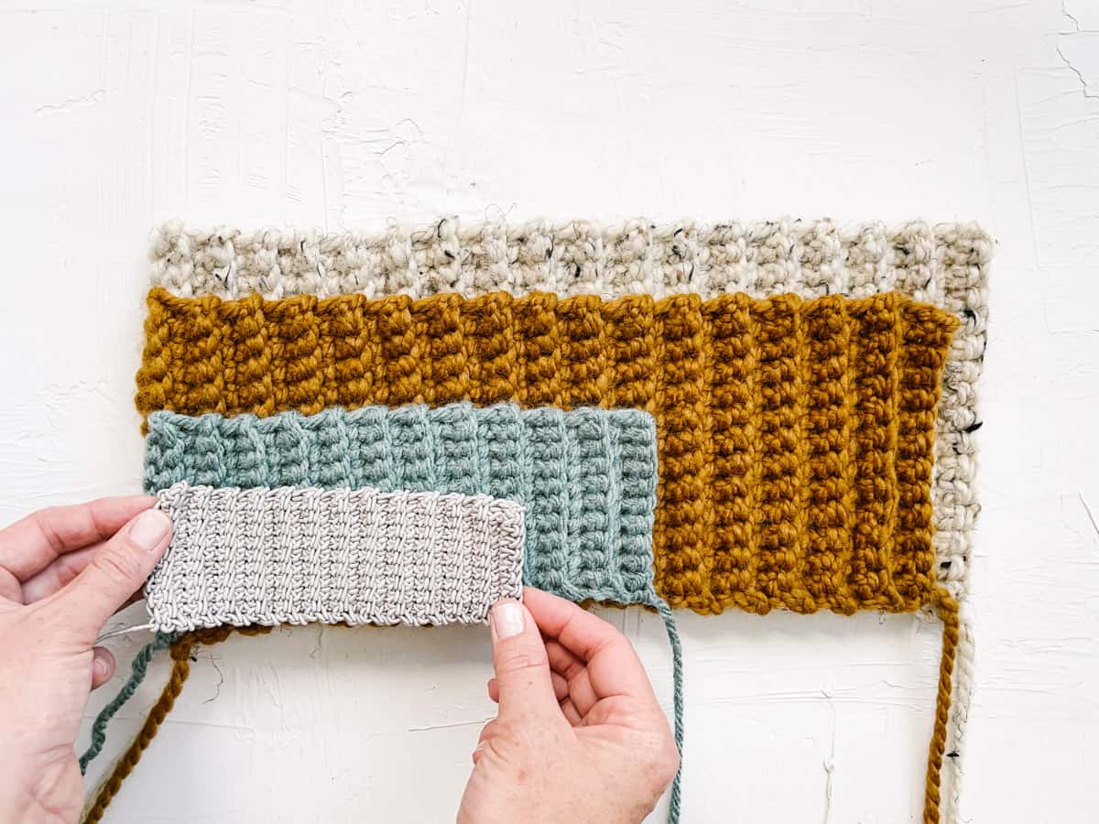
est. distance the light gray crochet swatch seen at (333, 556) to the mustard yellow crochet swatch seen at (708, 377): 15 centimetres
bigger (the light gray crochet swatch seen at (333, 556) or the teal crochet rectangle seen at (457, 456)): The teal crochet rectangle
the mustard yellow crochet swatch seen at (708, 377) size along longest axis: 30 centimetres
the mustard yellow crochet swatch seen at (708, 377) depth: 39 centimetres
